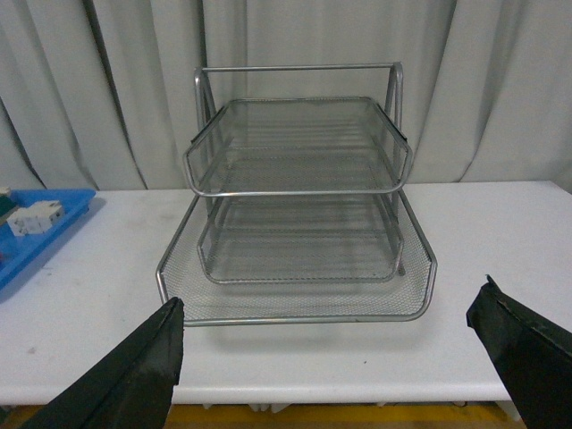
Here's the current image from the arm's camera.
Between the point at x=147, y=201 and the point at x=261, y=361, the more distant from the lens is the point at x=147, y=201.
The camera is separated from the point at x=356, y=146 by 713 mm.
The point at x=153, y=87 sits 649 mm from the camera.
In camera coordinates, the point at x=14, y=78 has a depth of 646 mm.
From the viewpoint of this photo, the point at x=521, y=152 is 718 mm away.
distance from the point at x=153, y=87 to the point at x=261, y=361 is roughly 521 mm
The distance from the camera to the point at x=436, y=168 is 746 mm.
